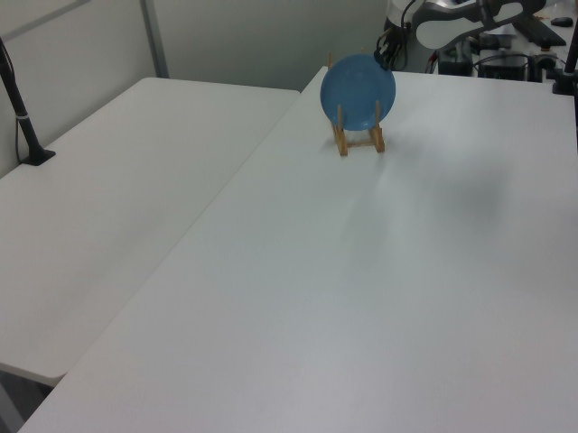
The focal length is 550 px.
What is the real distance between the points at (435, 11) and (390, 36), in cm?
21.9
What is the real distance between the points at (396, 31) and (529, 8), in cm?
33.7
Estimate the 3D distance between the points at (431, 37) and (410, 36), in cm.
19.0
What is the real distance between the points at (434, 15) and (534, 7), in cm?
17.8
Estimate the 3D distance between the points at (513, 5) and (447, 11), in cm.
12.2
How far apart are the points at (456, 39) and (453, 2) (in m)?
0.070
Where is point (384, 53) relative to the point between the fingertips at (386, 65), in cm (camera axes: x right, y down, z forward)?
-2.4, -0.1, -9.8
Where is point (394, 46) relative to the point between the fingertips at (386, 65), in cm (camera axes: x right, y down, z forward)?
-0.1, -1.7, -10.3
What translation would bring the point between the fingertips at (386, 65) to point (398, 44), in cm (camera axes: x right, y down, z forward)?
0.9, -2.0, -10.6
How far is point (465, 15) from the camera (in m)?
1.031
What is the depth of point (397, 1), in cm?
117.8
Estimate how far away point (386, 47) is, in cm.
130.3
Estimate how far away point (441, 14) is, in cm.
105.7
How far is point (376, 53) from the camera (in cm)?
131.2
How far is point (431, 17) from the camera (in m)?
1.069
